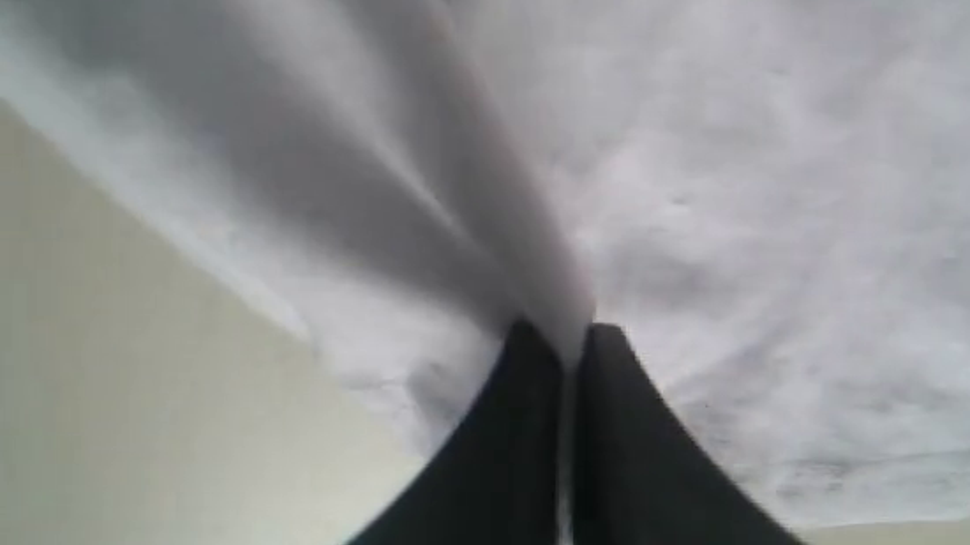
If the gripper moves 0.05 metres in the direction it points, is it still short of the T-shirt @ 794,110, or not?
yes
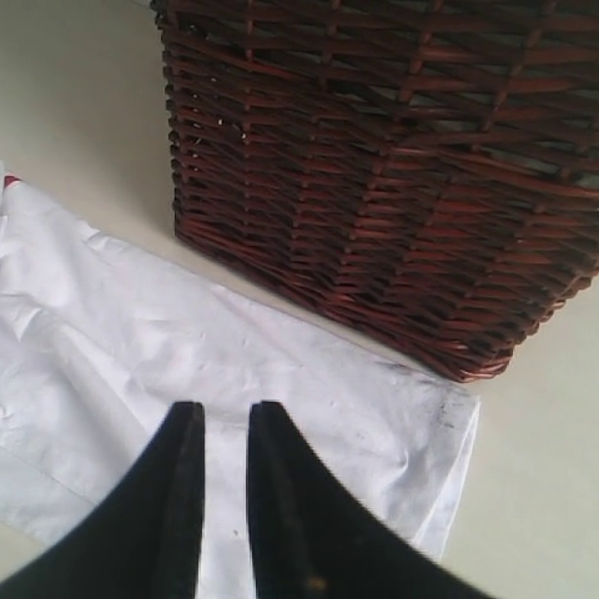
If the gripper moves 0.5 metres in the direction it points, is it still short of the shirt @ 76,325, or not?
no
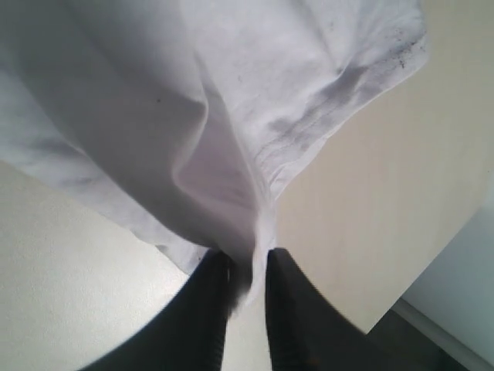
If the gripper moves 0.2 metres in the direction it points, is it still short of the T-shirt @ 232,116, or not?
no
